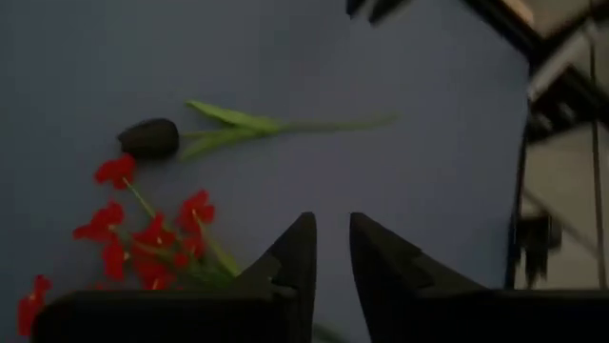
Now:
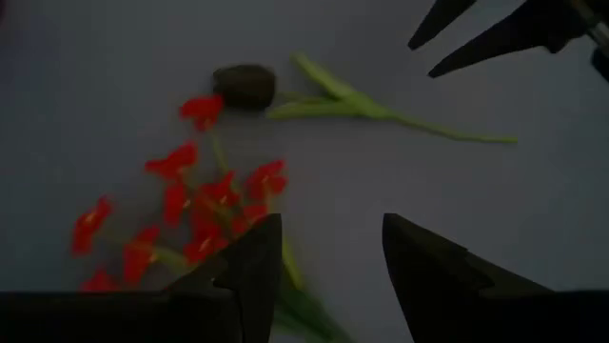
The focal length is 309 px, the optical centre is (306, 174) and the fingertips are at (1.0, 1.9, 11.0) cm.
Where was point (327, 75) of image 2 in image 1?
[220, 109]
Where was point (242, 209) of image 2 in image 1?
[179, 244]
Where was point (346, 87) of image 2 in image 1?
[239, 114]
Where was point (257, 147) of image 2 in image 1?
[178, 187]
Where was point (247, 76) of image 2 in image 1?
[149, 131]
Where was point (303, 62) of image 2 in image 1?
[196, 104]
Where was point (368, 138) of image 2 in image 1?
[274, 150]
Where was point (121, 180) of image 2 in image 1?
[53, 254]
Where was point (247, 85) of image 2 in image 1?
[150, 137]
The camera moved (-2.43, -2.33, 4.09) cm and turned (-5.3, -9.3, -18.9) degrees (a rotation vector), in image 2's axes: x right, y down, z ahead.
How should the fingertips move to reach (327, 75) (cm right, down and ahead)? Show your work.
In image 1: (220, 109)
Lens distortion: small
Without the rotation = (220, 109) rotated by (5.3, 9.3, 18.9) degrees = (300, 64)
Disparity in x = 300 - 327 = -27 px
Pixels from centre = 300 - 306 = -6 px
Depth = (focal length · move right - pixels from centre · move ahead) / disparity = (309 · (-2.43) - (-6) · 4.09) / (-27) = (-750.87 - (-24.54)) / (-27) = -726.33 / (-27) = 26.9 cm
Right of the camera = (x - centre x) · depth / focal length = (327 - 306) · 26.9 / 309 = 1.8 cm
Down from the camera = (y - centre y) · depth / focal length = (75 - 174) · 26.9 / 309 = -8.6 cm
From the fingertips = (right, down, depth) - fingertips = (1.8, -8.6, 26.9) - (1.0, 1.9, 11.0) = (0.8, -10.5, 15.9) cm
If I closed now, would that point be between the fingertips? no
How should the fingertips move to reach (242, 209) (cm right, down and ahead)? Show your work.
In image 1: (179, 244)
Lens distortion: small
Without the rotation = (179, 244) rotated by (5.3, 9.3, 18.9) degrees = (225, 178)
Disparity in y = 178 - 209 = -31 px
Pixels from centre = 178 - 174 = 4 px
Depth = (focal length · move down - pixels from centre · move ahead) / disparity = (309 · (-2.33) - 4 · 4.09) / (-31) = (-719.97 - 16.36) / (-31) = -736.33 / (-31) = 23.8 cm
Right of the camera = (x - centre x) · depth / focal length = (242 - 306) · 23.8 / 309 = -4.9 cm
Down from the camera = (y - centre y) · depth / focal length = (209 - 174) · 23.8 / 309 = 2.7 cm
From the fingertips = (right, down, depth) - fingertips = (-4.9, 2.7, 23.8) - (1.0, 1.9, 11.0) = (-5.9, 0.8, 12.8) cm
If I closed now, would that point be between the fingertips? no
